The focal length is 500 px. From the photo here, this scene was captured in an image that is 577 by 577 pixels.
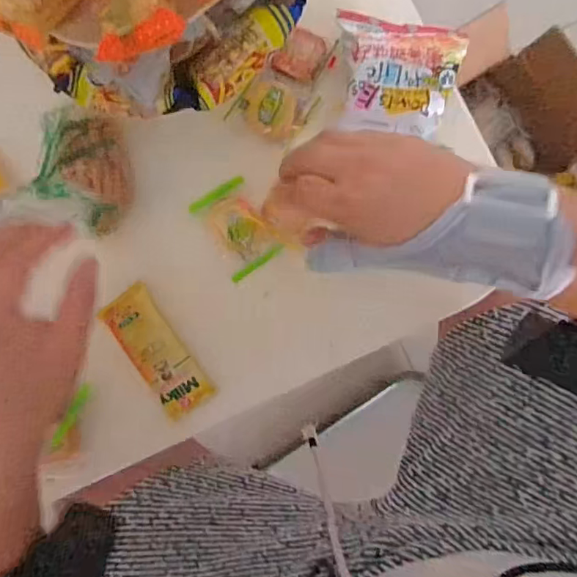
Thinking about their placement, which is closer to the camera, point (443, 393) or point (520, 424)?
point (520, 424)

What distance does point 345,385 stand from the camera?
0.997m

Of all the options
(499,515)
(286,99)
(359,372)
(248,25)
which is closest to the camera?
(248,25)

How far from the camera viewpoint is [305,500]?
0.535m

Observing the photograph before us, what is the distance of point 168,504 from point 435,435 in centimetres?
25.5

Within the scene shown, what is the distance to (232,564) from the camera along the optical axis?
46.6 centimetres

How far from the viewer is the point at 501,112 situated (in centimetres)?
81.1

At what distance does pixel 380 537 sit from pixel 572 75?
64.6 cm

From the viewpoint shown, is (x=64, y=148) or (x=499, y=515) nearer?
(x=64, y=148)

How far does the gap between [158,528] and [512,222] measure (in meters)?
0.390

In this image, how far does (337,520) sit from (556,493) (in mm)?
181

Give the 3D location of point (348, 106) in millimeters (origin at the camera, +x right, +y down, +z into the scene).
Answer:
(46, -144, 389)

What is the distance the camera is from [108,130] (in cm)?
36.5

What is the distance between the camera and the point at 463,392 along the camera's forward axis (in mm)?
502

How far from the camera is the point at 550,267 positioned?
29.2 cm

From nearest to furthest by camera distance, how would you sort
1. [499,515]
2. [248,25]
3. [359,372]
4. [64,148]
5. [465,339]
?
[248,25] → [64,148] → [499,515] → [465,339] → [359,372]

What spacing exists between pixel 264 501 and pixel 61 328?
320 millimetres

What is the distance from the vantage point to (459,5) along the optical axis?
1.130 meters

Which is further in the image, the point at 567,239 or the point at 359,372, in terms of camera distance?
the point at 359,372

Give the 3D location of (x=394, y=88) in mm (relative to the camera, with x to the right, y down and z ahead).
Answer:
(80, -154, 382)

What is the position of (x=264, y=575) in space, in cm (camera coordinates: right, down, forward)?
(-2.5, 24.2, 46.4)

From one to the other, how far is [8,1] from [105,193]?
16.3cm

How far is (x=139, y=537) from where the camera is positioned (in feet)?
1.524
